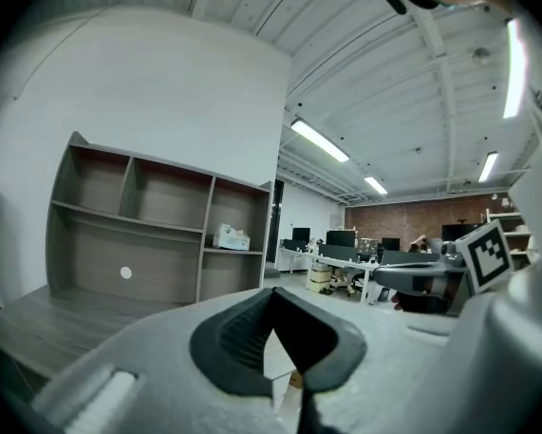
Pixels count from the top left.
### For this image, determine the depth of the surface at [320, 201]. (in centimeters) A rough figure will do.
about 495 cm

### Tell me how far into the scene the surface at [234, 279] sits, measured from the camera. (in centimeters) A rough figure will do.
about 66 cm

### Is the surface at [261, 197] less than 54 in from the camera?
yes

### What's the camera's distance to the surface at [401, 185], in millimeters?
about 3306 mm

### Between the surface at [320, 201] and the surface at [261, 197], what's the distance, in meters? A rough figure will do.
about 4.65 m

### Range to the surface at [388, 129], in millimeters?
about 1702 mm

